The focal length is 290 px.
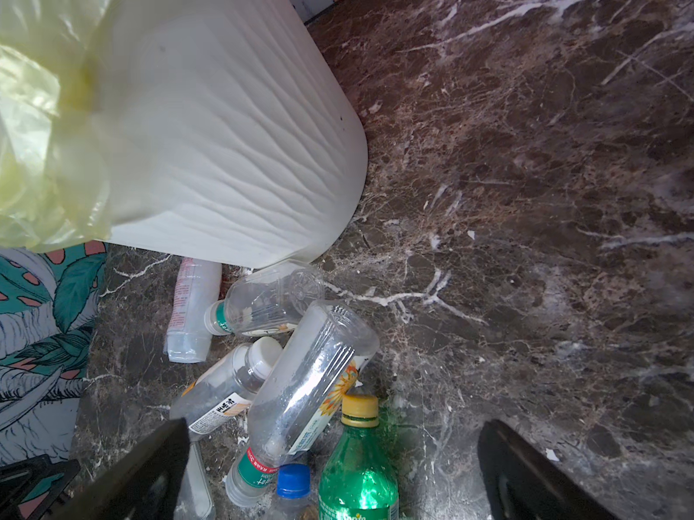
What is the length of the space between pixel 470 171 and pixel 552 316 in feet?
0.42

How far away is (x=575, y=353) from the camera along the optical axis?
0.21 meters

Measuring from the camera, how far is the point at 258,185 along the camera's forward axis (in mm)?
208

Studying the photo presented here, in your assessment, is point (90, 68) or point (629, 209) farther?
point (629, 209)

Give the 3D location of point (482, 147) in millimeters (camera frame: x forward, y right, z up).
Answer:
(270, 120, 93)

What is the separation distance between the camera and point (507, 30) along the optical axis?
0.921 feet

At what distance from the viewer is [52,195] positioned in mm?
118

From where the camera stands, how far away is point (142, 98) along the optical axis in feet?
0.43

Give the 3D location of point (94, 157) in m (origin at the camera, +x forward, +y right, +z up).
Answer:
(0.121, -0.110, 0.041)

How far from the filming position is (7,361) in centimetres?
50.0

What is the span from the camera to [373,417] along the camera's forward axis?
0.23 meters

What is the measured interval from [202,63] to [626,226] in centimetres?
28.1

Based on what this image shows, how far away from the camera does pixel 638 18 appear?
0.23 metres

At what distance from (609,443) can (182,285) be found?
41.8 cm

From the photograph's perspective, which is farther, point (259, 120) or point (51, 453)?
point (51, 453)

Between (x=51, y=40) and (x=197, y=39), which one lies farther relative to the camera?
(x=197, y=39)

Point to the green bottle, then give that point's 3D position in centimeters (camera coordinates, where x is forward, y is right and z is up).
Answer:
(357, 478), at (21.5, 0.7, -15.2)

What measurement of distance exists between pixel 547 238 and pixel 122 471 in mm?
273
